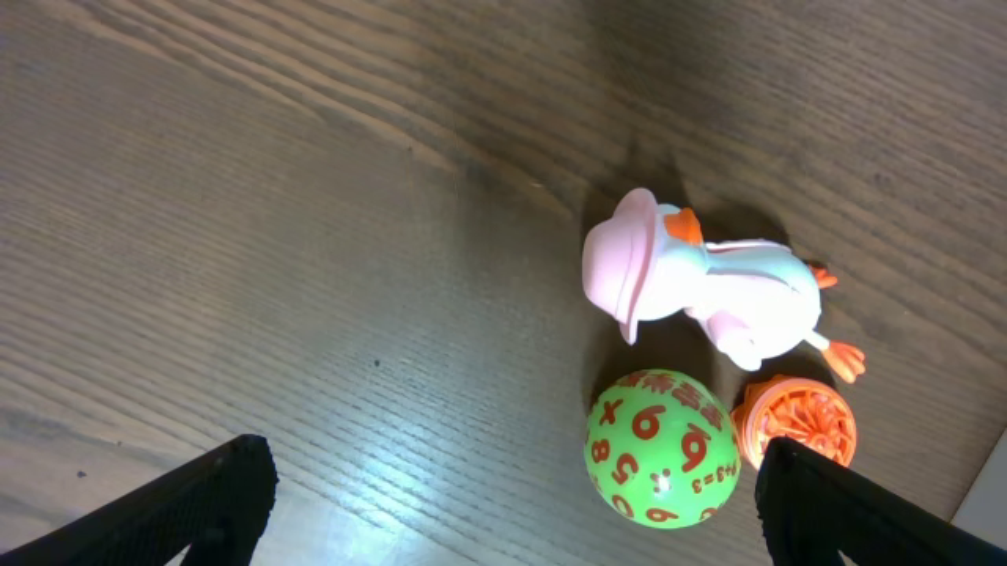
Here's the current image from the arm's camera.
(1) I want to know how far the pink hat is from the camera.
Solution: 21.7 cm
(2) Let me know the length of the pink hat.
Solution: 5.5 cm
(3) Tell me the distance from the viewpoint to the white-and-pink toy.
Solution: 21.7 cm
